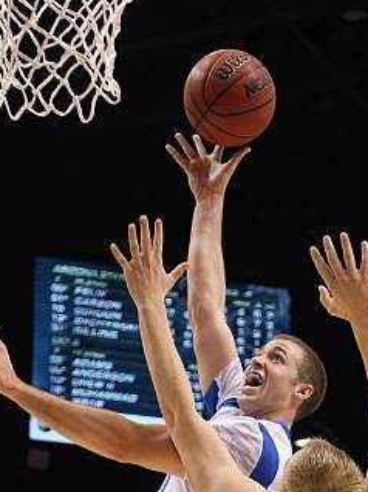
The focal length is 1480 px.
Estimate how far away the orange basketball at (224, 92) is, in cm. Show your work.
Endpoints: (231, 48), (231, 148)
Actual size ≈ 30.4 cm
Apparent size = 148 - 48 = 100 px
Distance = focal length × actual size / apparent size = 1480 × 30.4 / 100 = 449.9 cm
